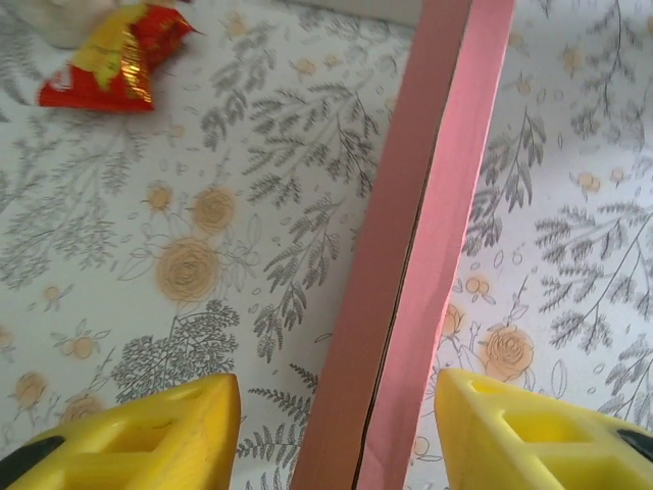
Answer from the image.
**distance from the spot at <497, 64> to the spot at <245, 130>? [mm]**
Just about 182 mm.

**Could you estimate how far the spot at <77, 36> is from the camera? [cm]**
Roughly 28.5 cm.

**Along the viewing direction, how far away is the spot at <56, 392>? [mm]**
Looks like 237 mm.

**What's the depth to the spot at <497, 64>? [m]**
Roughly 0.129 m from the viewpoint.

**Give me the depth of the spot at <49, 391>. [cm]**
Estimated at 23.8 cm.

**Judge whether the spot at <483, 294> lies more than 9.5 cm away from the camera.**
Yes.

